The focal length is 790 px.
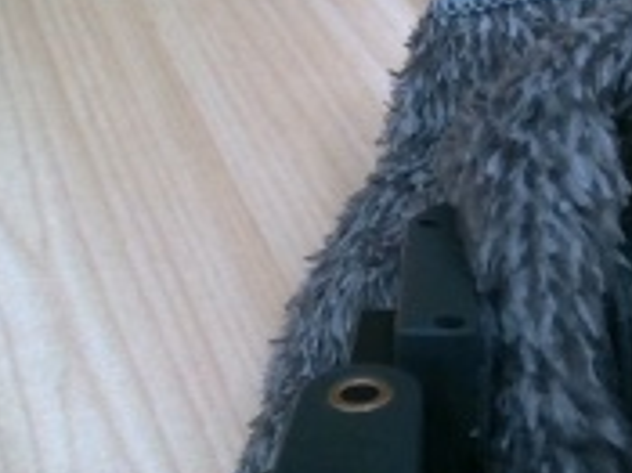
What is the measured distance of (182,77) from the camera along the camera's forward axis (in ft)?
0.570

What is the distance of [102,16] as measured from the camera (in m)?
0.184

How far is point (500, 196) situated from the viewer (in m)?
0.080

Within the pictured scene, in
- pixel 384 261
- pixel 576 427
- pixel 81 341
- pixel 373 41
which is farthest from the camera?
pixel 373 41

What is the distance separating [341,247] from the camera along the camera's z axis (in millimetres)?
114

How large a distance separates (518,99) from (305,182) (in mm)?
78

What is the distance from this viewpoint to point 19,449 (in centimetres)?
14.2

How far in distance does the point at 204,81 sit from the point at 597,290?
118 mm

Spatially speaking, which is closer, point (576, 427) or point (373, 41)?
point (576, 427)

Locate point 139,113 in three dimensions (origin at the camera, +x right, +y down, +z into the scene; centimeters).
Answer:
(-3.6, -2.6, 17.1)

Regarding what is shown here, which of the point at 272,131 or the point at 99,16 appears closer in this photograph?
the point at 272,131

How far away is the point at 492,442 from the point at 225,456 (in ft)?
0.242

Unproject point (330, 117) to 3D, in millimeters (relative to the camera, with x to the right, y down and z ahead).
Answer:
(4, -25, 165)

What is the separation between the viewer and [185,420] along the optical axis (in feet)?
0.460

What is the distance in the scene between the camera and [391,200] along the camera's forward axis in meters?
0.109

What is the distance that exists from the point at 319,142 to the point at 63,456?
0.073 m

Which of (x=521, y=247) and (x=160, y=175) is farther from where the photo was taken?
(x=160, y=175)

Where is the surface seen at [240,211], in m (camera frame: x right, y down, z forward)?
(-0.014, -0.005, 0.157)

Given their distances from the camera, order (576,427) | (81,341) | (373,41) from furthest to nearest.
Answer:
(373,41)
(81,341)
(576,427)

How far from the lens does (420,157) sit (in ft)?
0.364

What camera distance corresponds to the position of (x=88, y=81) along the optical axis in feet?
0.578
